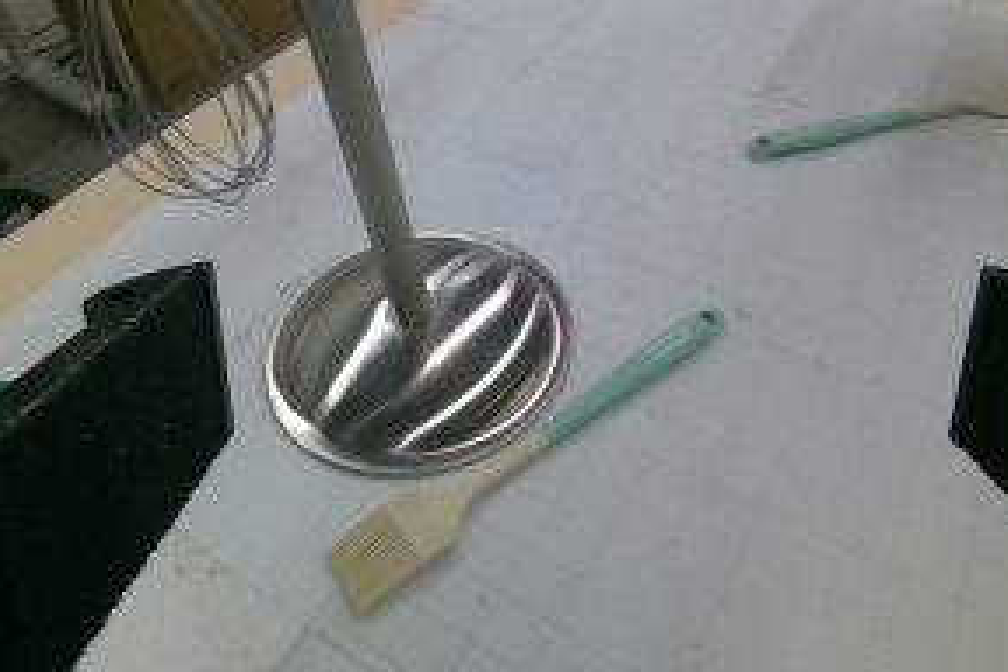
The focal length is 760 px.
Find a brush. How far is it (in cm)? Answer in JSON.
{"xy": [404, 537], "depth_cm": 29.1}
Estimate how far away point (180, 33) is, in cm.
167.4
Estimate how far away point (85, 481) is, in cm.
6.7
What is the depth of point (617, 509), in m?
0.30
